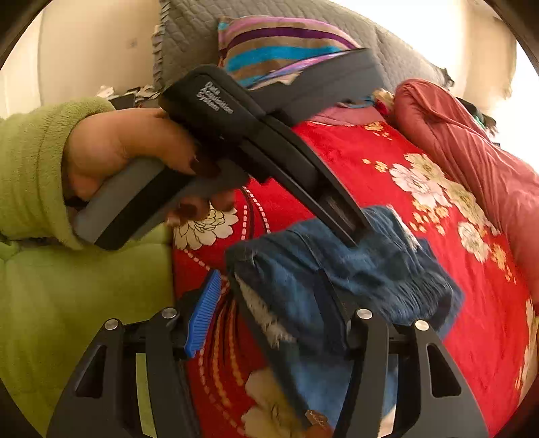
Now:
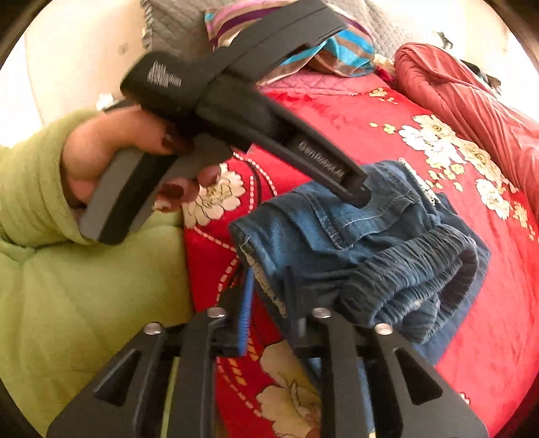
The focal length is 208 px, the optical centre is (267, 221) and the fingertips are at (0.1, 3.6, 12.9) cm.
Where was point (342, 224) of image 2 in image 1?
[336, 261]
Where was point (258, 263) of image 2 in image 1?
[253, 291]
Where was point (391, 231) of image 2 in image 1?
[379, 270]
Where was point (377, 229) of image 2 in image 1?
[368, 268]
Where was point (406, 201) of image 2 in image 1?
[394, 247]
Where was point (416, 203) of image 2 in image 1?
[403, 251]
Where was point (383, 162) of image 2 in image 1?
[373, 208]
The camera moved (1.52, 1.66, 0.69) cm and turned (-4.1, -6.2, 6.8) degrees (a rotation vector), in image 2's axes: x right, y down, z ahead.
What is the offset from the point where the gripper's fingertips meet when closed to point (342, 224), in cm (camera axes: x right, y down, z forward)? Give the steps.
Same point in image 1: (336, 261)
Lens distortion: too large to triangulate
Depth ≈ 13.5 cm
Right of the camera ≈ 5.1 cm
Down from the camera ≈ 0.2 cm
Offset = (right, down, depth) − fingertips = (5.1, 0.2, 13.5) − (0.1, 3.6, 12.9) = (5.0, -3.4, 0.6) cm
Between the fingers? no
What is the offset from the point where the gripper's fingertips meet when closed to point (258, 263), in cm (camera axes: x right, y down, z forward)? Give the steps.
Same point in image 1: (253, 291)
Lens distortion: small
Without the rotation = (253, 291) rotated by (4.1, 6.2, -6.8) degrees = (283, 275)
Parallax in x = 283 − 258 = 25 px
Pixels from centre = 283 − 267 = 16 px
Depth = (focal length × move right − pixels from centre × move ahead) / parallax = (208 × 1.52 − 16 × 0.69) / 25 = (316.16 − 11.04) / 25 = 305.12 / 25 = 12.2 cm
Right of the camera = (x − centre x) × depth / focal length = (258 − 267) × 12.2 / 208 = -0.5 cm
Down from the camera = (y − centre y) × depth / focal length = (263 − 221) × 12.2 / 208 = 2.5 cm
Offset = (right, down, depth) − fingertips = (-0.5, 2.5, 12.2) − (0.1, 3.6, 12.9) = (-0.6, -1.1, -0.7) cm
Between the fingers? maybe
